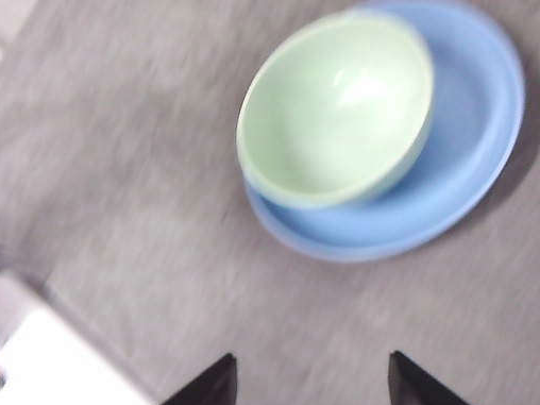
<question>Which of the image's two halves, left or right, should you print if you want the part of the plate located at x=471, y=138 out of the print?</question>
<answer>Left.</answer>
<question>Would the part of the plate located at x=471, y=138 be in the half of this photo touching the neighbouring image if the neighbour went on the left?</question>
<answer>No.</answer>
